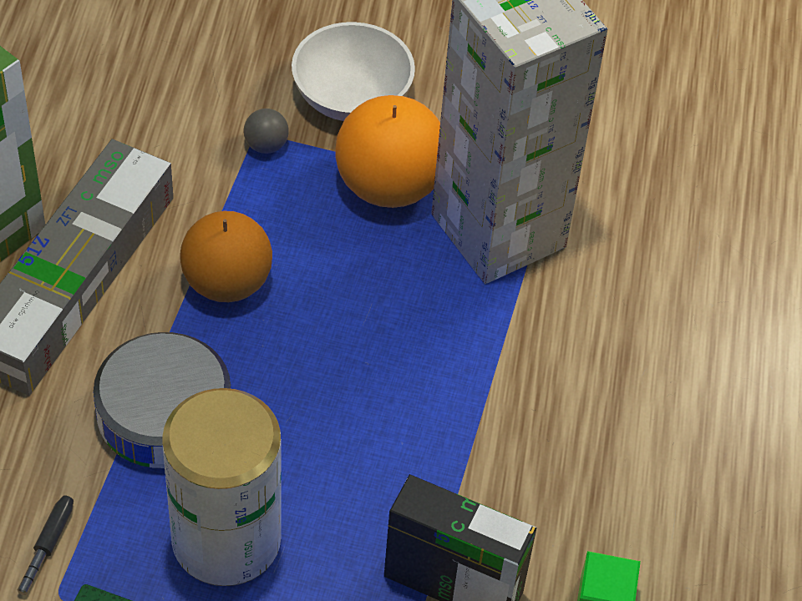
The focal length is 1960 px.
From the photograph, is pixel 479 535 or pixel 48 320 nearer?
pixel 479 535

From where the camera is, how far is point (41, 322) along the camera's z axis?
1.23 meters

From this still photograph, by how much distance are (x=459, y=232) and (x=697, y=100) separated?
22.9 cm

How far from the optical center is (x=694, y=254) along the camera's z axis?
1.34 m

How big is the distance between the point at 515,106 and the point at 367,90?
0.26 m

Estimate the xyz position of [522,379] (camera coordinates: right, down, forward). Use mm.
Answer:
(79, 51, 1271)

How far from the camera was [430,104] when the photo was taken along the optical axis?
1.41 m

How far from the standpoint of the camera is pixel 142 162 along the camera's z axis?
4.309 ft

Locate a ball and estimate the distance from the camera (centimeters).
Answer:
(266, 130), 135.0 centimeters

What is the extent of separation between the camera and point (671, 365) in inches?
50.55

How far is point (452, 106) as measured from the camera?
1.24 meters

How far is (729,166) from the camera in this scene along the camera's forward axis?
1.39 metres

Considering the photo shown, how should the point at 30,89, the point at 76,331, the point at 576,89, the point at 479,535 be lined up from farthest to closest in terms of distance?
1. the point at 30,89
2. the point at 76,331
3. the point at 576,89
4. the point at 479,535

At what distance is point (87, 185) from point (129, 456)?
0.20 m

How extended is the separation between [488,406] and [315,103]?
0.26 meters

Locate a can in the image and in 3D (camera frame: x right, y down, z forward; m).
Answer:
[151,391], at (-0.154, 0.056, 1.210)

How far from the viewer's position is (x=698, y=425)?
1.26 meters

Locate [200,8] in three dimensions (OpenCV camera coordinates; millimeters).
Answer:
(-149, -217, 1455)

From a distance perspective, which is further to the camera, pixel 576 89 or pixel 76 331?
pixel 76 331
